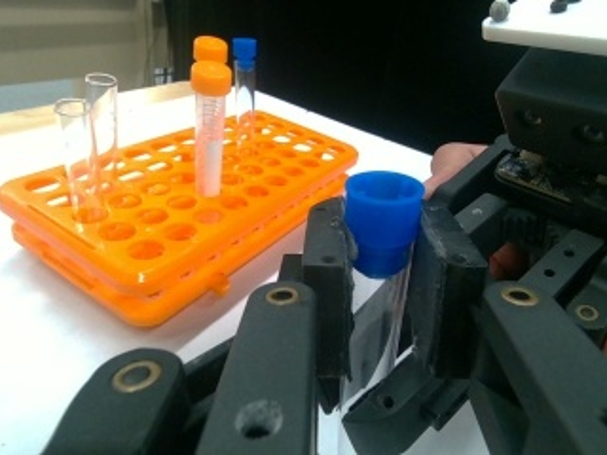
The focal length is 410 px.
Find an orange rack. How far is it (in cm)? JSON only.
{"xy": [148, 254], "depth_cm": 21.7}
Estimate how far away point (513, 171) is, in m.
0.15
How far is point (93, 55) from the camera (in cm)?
155.5
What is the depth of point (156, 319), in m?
0.22
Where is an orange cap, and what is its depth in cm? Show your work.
Pixel: (209, 71)
Edges: (192, 78), (230, 78)
Size in the image = 230 - 192 = 38 px
Actual size: about 1.9 cm
Depth = focal length * actual size / size in the image = 410 * 1.9 / 38 = 20.5 cm
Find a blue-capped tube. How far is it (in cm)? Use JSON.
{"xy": [387, 211], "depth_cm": 9.2}
